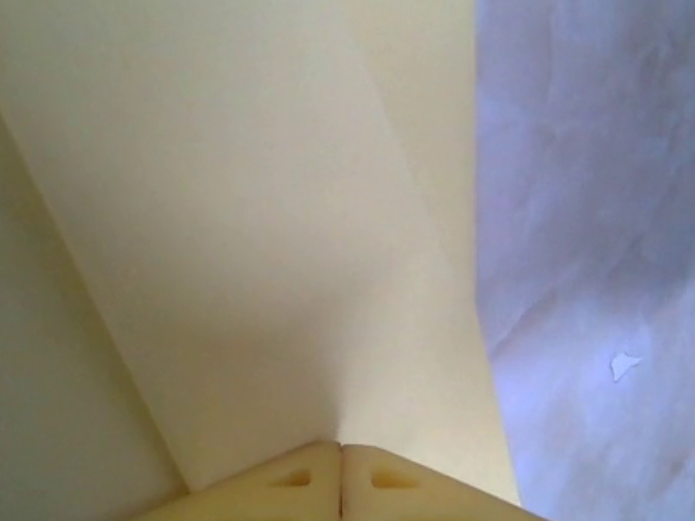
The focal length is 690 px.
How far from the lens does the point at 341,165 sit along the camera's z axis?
0.268ft

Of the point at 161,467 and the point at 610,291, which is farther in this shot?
the point at 610,291

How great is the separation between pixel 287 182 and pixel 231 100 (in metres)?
0.012

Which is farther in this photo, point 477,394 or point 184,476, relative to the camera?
point 477,394

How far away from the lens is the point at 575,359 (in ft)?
0.471

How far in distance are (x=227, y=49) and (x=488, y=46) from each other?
4.8cm

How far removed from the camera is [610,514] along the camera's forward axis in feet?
0.575

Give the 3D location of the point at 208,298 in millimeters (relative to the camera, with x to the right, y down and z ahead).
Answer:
(-15, 4, 73)

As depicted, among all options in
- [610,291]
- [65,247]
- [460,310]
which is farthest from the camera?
[610,291]

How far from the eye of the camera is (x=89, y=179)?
62 millimetres

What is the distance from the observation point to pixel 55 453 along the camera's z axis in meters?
0.067

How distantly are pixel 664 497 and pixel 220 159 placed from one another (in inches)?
7.31

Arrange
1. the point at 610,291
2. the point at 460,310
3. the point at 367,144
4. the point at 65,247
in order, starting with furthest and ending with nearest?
the point at 610,291, the point at 460,310, the point at 367,144, the point at 65,247

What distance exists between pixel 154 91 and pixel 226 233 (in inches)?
0.65

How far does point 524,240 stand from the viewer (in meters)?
0.120

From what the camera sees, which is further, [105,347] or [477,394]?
[477,394]

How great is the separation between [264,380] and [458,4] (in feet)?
0.190

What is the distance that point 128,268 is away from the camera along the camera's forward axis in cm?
6.6

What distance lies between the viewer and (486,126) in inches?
4.16

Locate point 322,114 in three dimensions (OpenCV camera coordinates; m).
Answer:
(-0.003, -0.017, 0.078)

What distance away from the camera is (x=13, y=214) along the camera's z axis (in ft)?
0.196

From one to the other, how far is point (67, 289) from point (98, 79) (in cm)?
2.0

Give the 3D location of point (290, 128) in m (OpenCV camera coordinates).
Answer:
(-0.006, -0.015, 0.076)
